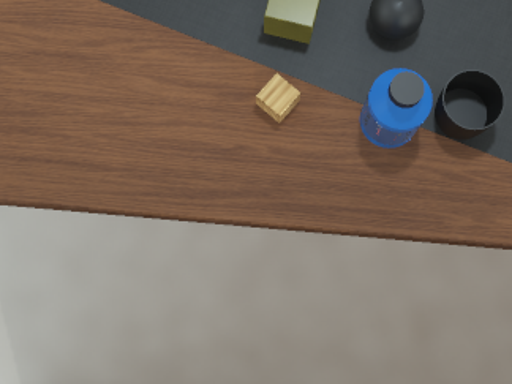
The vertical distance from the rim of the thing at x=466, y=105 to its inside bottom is 5.5cm.
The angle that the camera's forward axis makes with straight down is 9 degrees.
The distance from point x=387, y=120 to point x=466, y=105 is 13.0cm.
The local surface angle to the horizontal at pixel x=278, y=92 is 0 degrees.
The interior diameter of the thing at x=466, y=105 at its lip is 5.6cm.
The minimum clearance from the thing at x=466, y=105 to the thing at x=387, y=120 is 1.5cm.
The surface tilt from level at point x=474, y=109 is 1 degree.
